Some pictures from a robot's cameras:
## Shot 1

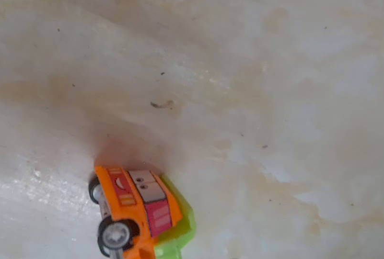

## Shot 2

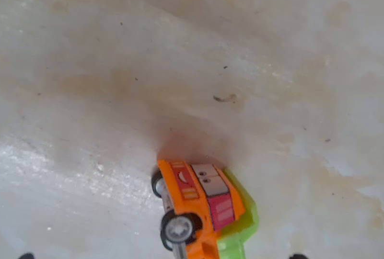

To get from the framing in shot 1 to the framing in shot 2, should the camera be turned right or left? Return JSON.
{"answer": "left"}
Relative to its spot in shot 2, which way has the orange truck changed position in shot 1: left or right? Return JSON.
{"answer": "left"}
